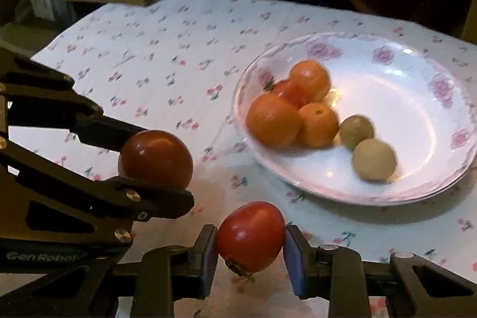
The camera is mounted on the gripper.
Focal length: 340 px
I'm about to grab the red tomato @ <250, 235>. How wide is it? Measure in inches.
roughly 1.2 inches

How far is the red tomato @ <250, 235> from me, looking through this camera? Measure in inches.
roughly 5.4 inches

